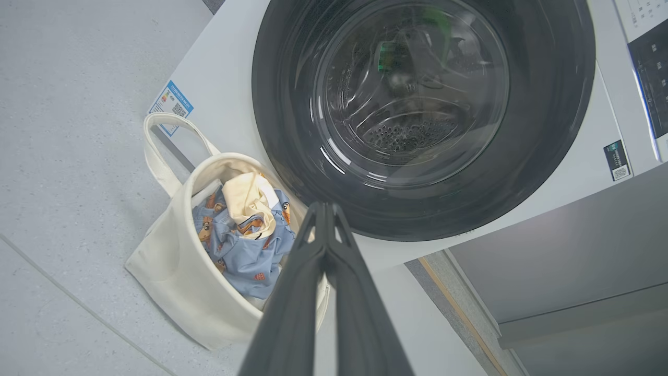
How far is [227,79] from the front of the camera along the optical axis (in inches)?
18.97

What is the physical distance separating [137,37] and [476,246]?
1904mm

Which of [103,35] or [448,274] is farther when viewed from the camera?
[448,274]

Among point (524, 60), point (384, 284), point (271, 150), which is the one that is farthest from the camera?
point (384, 284)

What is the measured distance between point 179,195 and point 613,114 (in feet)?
2.15

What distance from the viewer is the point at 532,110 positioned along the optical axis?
1.201 ft

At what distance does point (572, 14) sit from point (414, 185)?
31.8 centimetres

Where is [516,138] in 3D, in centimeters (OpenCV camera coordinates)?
(28.3, -6.6, 38.9)

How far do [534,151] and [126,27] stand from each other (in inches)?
39.43

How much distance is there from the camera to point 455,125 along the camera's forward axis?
43.5cm

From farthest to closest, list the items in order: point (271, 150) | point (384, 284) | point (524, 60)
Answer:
point (384, 284) → point (271, 150) → point (524, 60)

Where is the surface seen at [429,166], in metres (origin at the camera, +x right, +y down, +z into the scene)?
(0.179, -0.028, 0.476)

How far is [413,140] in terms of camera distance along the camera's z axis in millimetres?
477

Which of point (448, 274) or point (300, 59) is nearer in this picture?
point (300, 59)

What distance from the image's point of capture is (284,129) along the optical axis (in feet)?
1.50

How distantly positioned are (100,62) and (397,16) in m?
0.67

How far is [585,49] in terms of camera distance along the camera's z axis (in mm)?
305

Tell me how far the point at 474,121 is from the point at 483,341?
177.5 cm

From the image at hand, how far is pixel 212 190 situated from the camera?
0.47 meters

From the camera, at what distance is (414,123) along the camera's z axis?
46.4 cm

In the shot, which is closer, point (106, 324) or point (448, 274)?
point (106, 324)

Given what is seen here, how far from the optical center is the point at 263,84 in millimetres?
427

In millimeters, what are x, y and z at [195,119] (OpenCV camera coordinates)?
(-293, -132, 541)
